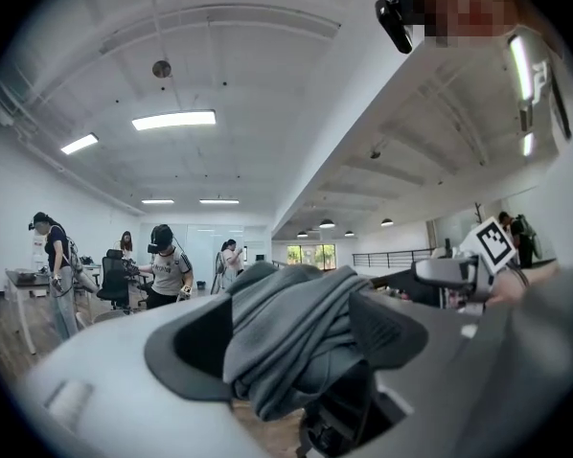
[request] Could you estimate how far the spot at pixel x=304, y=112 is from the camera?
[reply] Its depth is about 1.97 m.
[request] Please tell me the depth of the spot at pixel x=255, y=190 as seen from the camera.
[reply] 4.95 m, roughly.
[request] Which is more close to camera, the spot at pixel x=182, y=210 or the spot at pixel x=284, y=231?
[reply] It looks like the spot at pixel x=182, y=210 is nearer.
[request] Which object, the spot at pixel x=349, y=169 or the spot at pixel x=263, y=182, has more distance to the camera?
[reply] The spot at pixel x=263, y=182 is the farther one.
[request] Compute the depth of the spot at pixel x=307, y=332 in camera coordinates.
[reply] It's about 0.11 m away.
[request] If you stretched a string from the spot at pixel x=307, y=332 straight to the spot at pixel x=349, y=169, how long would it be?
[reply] About 4.50 m apart.
